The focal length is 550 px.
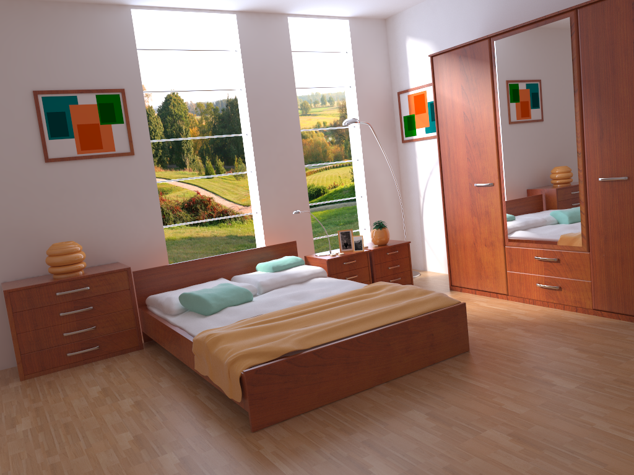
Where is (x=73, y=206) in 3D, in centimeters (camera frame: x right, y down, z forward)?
(-184, -23, 414)

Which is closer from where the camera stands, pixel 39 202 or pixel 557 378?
pixel 557 378

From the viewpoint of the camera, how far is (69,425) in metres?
2.86

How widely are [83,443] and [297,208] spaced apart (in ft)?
9.74

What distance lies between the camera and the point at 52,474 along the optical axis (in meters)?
2.37

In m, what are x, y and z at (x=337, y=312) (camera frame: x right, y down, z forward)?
(0.12, 0.44, 3.19)

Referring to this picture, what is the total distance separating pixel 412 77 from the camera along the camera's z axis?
5.39 metres

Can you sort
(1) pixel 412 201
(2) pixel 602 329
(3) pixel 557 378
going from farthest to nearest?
(1) pixel 412 201
(2) pixel 602 329
(3) pixel 557 378

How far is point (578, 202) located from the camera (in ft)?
11.8

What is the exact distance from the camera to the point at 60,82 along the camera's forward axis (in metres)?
4.05

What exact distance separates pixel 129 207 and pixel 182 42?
3.08m

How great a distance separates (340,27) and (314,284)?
2798mm

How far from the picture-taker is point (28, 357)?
144 inches

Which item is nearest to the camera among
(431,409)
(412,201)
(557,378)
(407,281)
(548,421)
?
(548,421)

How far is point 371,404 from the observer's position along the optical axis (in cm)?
269

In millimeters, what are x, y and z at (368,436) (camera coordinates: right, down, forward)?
(224, 864, 2377)

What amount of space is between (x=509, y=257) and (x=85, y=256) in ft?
10.3

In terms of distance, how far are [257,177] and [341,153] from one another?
2.65 meters

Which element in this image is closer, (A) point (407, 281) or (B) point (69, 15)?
(B) point (69, 15)

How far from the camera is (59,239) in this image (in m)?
4.10

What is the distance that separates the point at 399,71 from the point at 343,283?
2.59 metres

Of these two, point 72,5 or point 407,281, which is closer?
point 72,5

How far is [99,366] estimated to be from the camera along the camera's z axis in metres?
3.77
